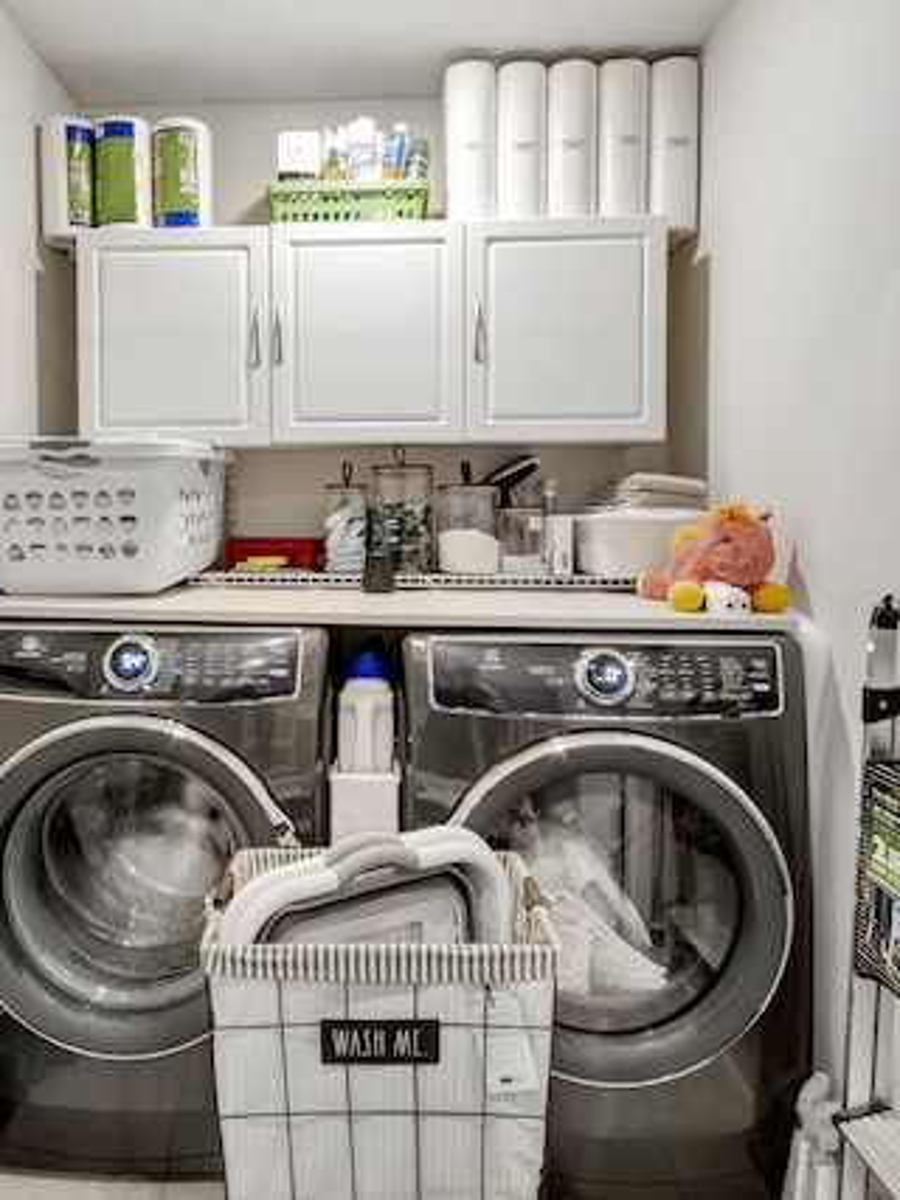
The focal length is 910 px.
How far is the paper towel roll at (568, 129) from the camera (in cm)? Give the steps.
Opposite edges: (571, 58), (571, 218)
Physical size: about 39.7 cm
Size in pixels = 218 - 58 = 160 px
Distance = focal length * physical size / size in pixels = 910 * 39.7 / 160 = 225.8 cm
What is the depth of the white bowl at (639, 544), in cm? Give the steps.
Opposite edges: (576, 517), (701, 517)
Physical size: about 29.1 cm
Size in pixels = 701 - 576 = 125 px
Distance = focal length * physical size / size in pixels = 910 * 29.1 / 125 = 211.8 cm
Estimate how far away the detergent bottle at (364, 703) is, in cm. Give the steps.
Opposite edges: (365, 647), (364, 773)
Physical size: about 22.8 cm
Size in pixels = sqrt((365 - 364)^2 + (773 - 647)^2) = 126 px
Distance = focal length * physical size / size in pixels = 910 * 22.8 / 126 = 164.7 cm
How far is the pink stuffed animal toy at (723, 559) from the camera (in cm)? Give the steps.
Opposite edges: (636, 589), (786, 589)
Physical size: about 28.6 cm
Size in pixels = 786 - 636 = 150 px
Distance = focal length * physical size / size in pixels = 910 * 28.6 / 150 = 173.5 cm
